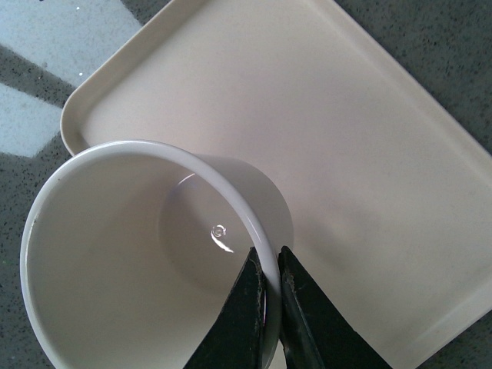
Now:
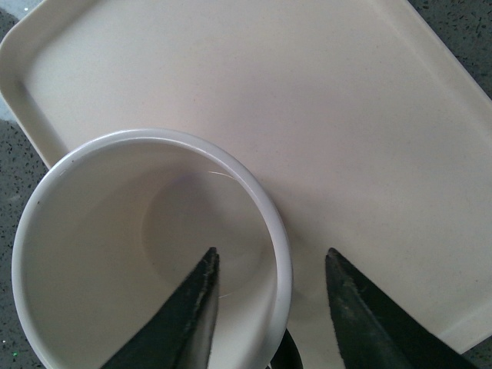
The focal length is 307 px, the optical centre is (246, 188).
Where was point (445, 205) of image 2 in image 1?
[435, 212]
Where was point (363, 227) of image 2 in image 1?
[369, 235]
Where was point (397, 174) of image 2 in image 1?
[393, 190]
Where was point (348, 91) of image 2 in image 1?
[348, 125]
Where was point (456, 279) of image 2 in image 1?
[450, 273]
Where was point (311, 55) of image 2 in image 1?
[316, 98]
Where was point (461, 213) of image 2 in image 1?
[449, 218]
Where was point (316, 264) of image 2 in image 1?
[333, 268]
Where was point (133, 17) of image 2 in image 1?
[168, 75]
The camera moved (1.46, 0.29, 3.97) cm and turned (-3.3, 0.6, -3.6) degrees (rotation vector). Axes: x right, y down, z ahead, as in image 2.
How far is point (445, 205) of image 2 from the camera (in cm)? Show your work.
Same point in image 1: (435, 212)
Lens distortion: small
Corrected for the turn = (435, 212) rotated by (3.3, -0.6, 3.6) degrees = (429, 206)
Disparity in x = 429 - 445 = -16 px
Pixels from centre = 429 - 246 = 183 px
Depth = (focal length * move right - pixels from centre * move ahead) / disparity = (307 * 1.46 - 183 * 3.97) / (-16) = (448.22 - 726.51) / (-16) = -278.29 / (-16) = 17.4 cm
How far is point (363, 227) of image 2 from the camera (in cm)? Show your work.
Same point in image 1: (369, 235)
Lens distortion: small
Corrected for the turn = (369, 235) rotated by (3.3, -0.6, 3.6) degrees = (362, 224)
Disparity in y = 224 - 227 = -3 px, too small to triangulate
Estimated depth: about 17.3 cm
